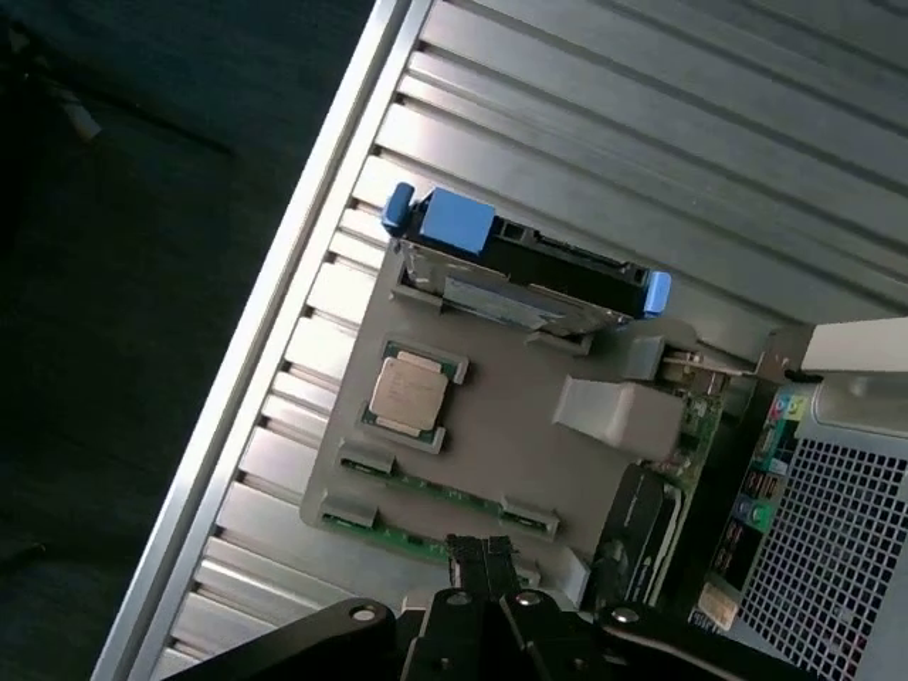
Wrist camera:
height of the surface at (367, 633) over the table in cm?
28.3 centimetres
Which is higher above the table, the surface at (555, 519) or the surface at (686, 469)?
the surface at (686, 469)
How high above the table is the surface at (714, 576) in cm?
2.7 centimetres
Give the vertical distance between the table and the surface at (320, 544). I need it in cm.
0.0 centimetres
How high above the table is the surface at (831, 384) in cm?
6.3 centimetres
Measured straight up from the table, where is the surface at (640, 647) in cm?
28.6 centimetres
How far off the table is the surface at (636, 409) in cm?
14.6 centimetres
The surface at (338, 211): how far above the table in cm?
0.0 centimetres
